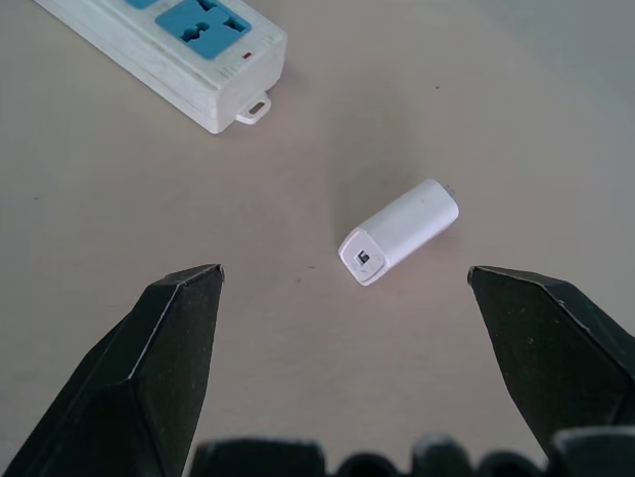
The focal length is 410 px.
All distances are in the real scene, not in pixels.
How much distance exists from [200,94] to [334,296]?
0.374ft

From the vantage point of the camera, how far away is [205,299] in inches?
3.57

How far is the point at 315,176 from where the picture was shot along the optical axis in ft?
0.718

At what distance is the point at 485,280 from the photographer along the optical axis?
9.5cm

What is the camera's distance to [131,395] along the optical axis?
0.189 ft

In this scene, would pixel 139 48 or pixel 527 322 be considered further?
pixel 139 48

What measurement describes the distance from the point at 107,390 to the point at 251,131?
7.06 inches

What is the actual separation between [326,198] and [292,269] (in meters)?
0.045

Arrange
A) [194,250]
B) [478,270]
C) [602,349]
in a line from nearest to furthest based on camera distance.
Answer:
1. [602,349]
2. [478,270]
3. [194,250]

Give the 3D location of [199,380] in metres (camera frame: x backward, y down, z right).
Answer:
(-0.083, 0.029, -0.024)

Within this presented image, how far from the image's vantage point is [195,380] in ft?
0.265

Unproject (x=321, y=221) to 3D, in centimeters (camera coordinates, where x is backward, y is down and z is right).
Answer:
(-20.9, -0.9, 0.2)

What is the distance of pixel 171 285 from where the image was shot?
3.00 inches

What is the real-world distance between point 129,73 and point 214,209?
89 millimetres

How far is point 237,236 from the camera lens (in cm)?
19.3

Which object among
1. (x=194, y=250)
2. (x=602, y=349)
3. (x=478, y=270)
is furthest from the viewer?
(x=194, y=250)

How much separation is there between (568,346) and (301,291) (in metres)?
0.134

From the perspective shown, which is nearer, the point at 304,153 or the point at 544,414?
the point at 544,414

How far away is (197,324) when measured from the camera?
8.4 centimetres

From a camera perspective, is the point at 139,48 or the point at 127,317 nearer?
the point at 127,317

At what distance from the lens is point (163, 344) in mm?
66

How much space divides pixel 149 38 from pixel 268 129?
0.071 meters

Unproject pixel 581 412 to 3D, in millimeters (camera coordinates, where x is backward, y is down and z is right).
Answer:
(-65, 28, 43)
